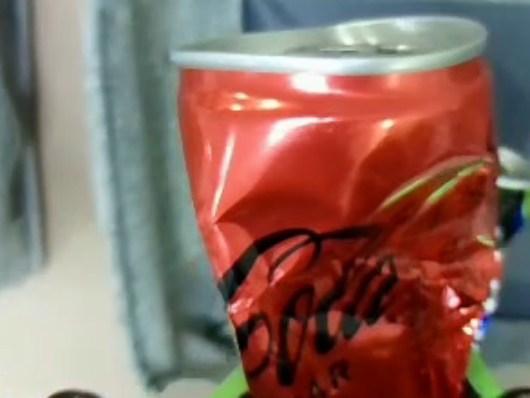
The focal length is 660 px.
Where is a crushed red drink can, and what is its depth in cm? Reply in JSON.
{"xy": [342, 160], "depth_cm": 9.7}
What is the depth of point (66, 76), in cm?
32.9
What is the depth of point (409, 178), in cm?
10.0
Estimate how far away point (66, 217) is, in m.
0.359
